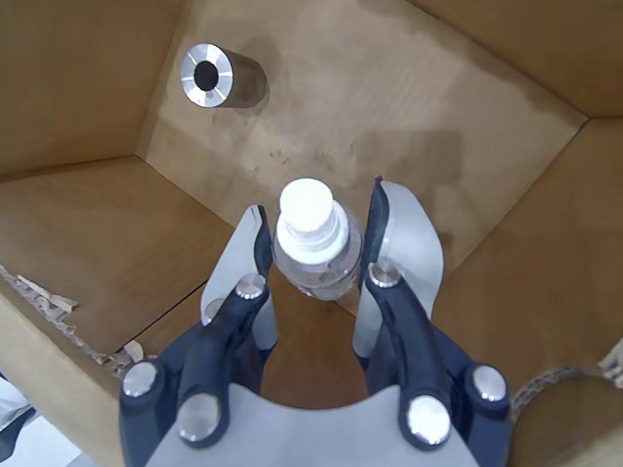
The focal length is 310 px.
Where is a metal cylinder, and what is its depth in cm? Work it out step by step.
Pixel: (217, 78)
Edge pixels: (181, 66), (264, 96)
Apparent size = sqrt((264 - 181)^2 + (96 - 66)^2) = 88 px
True size ≈ 5.8 cm
Distance from the camera = focal length * true size / apparent size = 310 * 5.8 / 88 = 20.4 cm
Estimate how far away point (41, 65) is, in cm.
16.8
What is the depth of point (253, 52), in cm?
22.8
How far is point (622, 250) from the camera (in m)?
0.102
